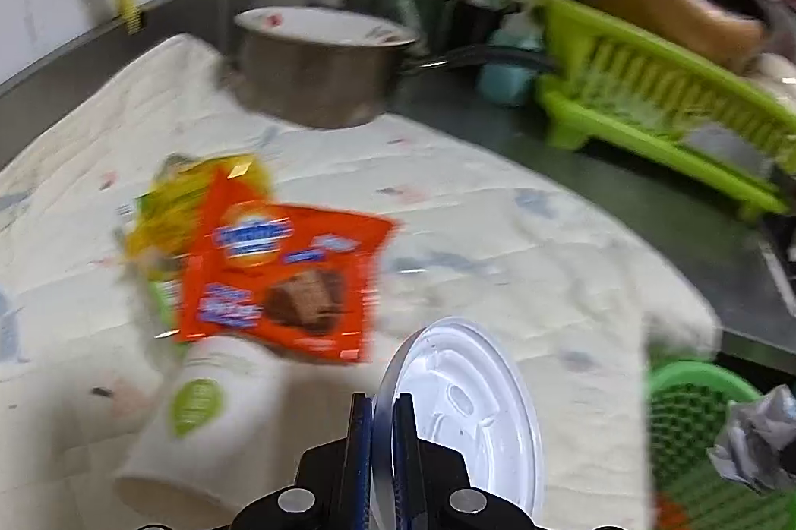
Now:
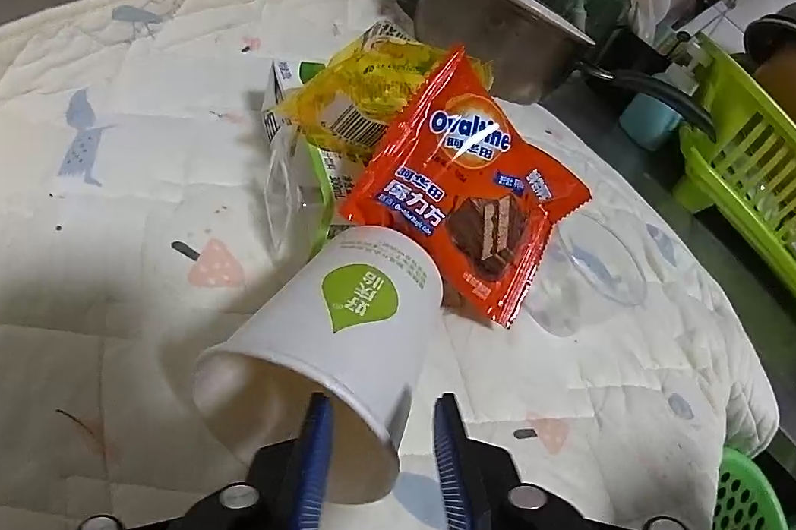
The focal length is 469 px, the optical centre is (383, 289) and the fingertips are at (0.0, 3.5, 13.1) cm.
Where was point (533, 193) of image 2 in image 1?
[336, 251]
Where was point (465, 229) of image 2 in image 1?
[280, 310]
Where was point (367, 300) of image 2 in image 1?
[199, 409]
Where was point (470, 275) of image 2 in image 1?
[306, 338]
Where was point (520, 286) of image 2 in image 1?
[362, 324]
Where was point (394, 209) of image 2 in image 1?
[215, 320]
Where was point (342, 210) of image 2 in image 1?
[183, 332]
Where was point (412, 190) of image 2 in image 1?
[222, 300]
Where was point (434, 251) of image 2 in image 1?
[265, 335]
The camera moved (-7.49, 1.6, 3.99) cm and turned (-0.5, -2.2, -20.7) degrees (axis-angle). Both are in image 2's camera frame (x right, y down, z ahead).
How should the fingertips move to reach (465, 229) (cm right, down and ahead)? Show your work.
Same point in image 1: (280, 310)
Lens distortion: small
Corrected for the turn = (280, 310) rotated by (0.5, 2.2, 20.7) degrees = (298, 272)
Disparity in x = 298 - 465 = -167 px
Pixels from centre = 298 - 383 = -85 px
Depth = (focal length * move right - pixels from centre * move ahead) / disparity = (469 * (-7.49) - (-85) * 3.99) / (-167) = (-3512.81 - (-339.15)) / (-167) = -3173.66 / (-167) = 19.0 cm
Right of the camera = (x - centre x) * depth / focal length = (465 - 383) * 19.0 / 469 = 3.3 cm
Down from the camera = (y - centre y) * depth / focal length = (229 - 289) * 19.0 / 469 = -2.4 cm
From the fingertips = (right, down, depth) - fingertips = (3.3, -2.4, 19.0) - (0.0, 3.5, 13.1) = (3.3, -5.9, 5.9) cm
Between the fingers? no
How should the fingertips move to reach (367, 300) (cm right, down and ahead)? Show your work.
Same point in image 1: (199, 409)
Lens distortion: too large to triangulate
Depth by eye ≈ 13.9 cm
Right of the camera = (x - centre x) * depth / focal length = (367 - 383) * 13.9 / 469 = -0.5 cm
Down from the camera = (y - centre y) * depth / focal length = (300 - 289) * 13.9 / 469 = 0.3 cm
From the fingertips = (right, down, depth) - fingertips = (-0.5, 0.3, 13.9) - (0.0, 3.5, 13.1) = (-0.5, -3.2, 0.8) cm
Between the fingers? no
